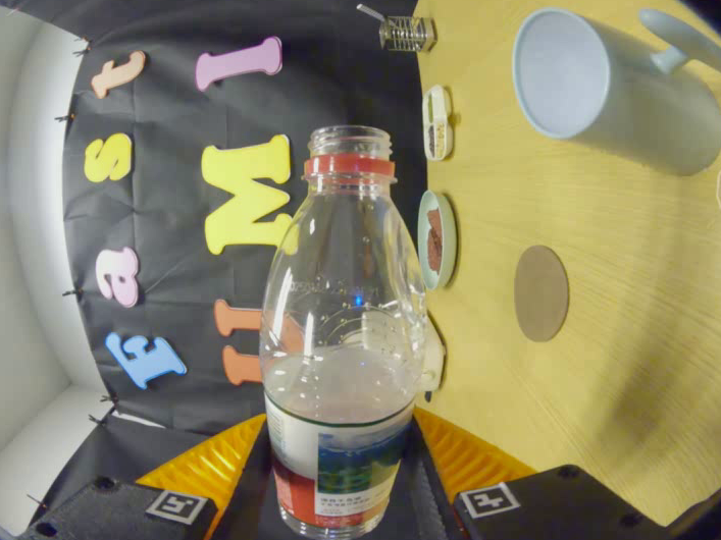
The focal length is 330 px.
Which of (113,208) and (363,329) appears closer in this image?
(363,329)

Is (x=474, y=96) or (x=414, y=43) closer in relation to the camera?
(x=474, y=96)

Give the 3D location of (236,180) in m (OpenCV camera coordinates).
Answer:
(-0.349, -0.296, 0.878)

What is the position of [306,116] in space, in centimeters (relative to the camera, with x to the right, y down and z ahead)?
(-13.7, -47.8, 80.8)

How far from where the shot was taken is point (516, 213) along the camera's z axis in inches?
13.75

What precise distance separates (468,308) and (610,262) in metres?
0.31

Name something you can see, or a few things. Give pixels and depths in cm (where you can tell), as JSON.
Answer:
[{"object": "open bottle", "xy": [339, 331], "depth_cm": 9.4}, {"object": "table", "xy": [650, 352]}, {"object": "cup", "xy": [614, 92]}]

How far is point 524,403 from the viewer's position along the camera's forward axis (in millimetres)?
298

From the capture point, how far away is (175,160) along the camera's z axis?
35.40 inches

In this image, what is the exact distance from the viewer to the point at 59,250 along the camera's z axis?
1128mm

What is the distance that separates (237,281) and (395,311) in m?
0.91

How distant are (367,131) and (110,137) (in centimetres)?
136.2

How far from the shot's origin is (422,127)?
78.1 centimetres

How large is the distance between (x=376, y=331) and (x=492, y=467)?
0.07 metres

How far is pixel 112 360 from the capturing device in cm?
112.4

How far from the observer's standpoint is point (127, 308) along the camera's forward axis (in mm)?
1046

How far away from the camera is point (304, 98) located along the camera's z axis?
0.80 metres

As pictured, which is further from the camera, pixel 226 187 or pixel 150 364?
pixel 150 364
